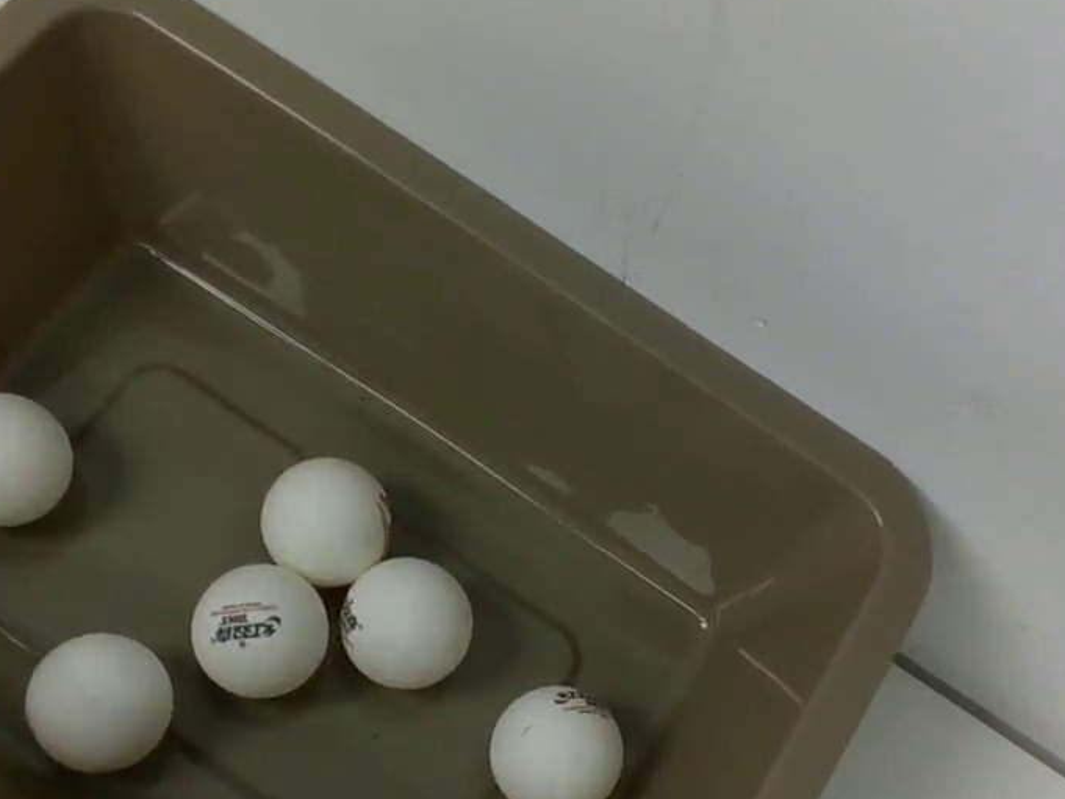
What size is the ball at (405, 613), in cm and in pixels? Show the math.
True span ≈ 3.7 cm
Opposite edges: (405, 557), (405, 688)
Span in the image = 688 - 557 = 131 px
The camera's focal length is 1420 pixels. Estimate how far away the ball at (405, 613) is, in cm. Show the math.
Depth = focal length · true span / span in the image = 1420 · 3.7 / 131 = 40.1 cm
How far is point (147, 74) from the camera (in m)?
0.393
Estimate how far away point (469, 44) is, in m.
0.346
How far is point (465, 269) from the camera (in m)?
0.382
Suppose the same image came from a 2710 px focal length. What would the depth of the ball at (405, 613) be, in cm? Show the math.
Depth = focal length · true span / span in the image = 2710 · 3.7 / 131 = 76.5 cm
